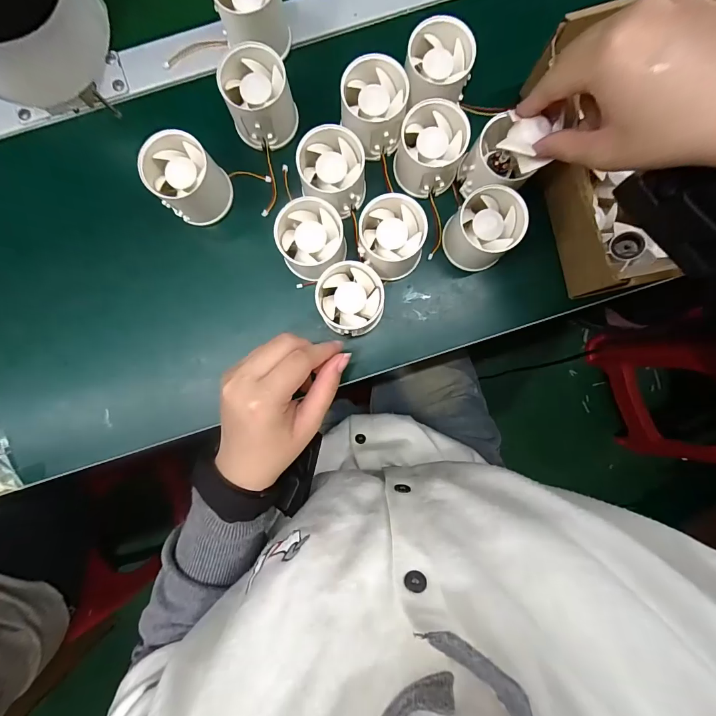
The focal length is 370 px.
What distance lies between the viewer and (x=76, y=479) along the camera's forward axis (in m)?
0.633

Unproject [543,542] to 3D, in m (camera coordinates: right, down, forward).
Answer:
(0.108, 0.107, 0.216)

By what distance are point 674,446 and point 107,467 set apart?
1.241 metres

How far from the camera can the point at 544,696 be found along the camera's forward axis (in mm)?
155

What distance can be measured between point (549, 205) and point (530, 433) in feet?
2.103

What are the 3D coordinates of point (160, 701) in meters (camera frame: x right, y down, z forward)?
(-0.102, 0.177, 0.192)

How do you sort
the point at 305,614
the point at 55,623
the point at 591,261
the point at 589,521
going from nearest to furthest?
the point at 305,614 < the point at 589,521 < the point at 591,261 < the point at 55,623

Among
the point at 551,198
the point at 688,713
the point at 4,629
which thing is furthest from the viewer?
the point at 4,629

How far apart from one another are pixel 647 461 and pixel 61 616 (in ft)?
4.419

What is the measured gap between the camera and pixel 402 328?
33.3 cm

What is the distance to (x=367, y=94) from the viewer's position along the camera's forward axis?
11.48 inches

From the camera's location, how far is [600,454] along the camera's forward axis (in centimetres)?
107.7

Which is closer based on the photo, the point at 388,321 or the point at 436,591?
the point at 436,591

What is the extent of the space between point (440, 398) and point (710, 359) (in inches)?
25.23

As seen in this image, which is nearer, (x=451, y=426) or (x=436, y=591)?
(x=436, y=591)

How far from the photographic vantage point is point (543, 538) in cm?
21.8

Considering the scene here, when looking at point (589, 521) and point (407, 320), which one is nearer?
point (589, 521)

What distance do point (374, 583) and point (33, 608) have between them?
1.964 feet

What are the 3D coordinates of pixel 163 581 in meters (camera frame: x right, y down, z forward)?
(-0.154, 0.176, 0.294)

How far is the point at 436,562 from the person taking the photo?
22.0 cm

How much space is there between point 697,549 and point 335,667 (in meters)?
0.203

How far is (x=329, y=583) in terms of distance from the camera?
0.213m

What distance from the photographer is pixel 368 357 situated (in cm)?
33.0
